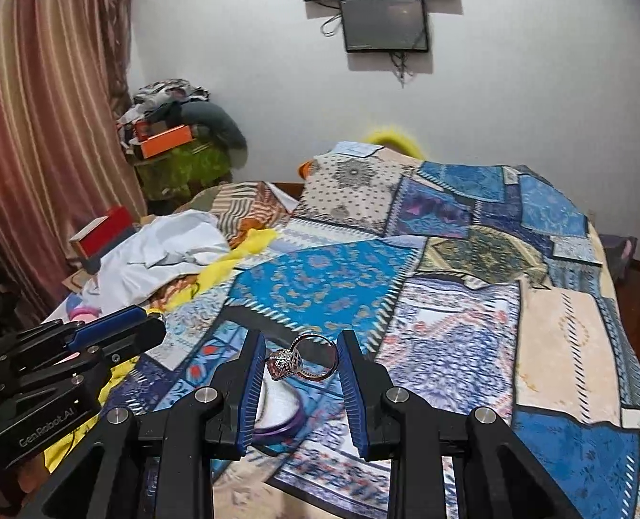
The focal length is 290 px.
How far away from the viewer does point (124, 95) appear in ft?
4.92

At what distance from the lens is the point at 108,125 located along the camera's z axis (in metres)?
1.33

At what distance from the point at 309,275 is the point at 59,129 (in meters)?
1.82

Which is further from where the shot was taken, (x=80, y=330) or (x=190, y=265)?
(x=190, y=265)

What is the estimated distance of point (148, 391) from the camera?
0.996ft

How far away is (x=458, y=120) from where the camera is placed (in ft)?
3.98

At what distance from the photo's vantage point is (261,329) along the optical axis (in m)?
0.35

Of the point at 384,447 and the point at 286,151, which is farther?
the point at 286,151

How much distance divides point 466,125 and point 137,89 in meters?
2.16

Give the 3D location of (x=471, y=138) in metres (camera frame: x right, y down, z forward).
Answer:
(0.760, -0.598, 1.241)

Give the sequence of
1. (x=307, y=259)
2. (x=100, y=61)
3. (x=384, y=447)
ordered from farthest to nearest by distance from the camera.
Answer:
(x=100, y=61), (x=307, y=259), (x=384, y=447)

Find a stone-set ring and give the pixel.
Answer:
(304,358)

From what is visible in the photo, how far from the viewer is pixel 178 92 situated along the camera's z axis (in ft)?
4.44

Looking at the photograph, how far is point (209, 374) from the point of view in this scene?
1.014ft

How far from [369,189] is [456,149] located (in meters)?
0.95

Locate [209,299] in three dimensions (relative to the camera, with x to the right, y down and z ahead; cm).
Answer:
(-16.0, 5.8, 40.7)

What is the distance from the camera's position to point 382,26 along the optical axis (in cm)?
100.0

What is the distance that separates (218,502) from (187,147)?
5.331 feet
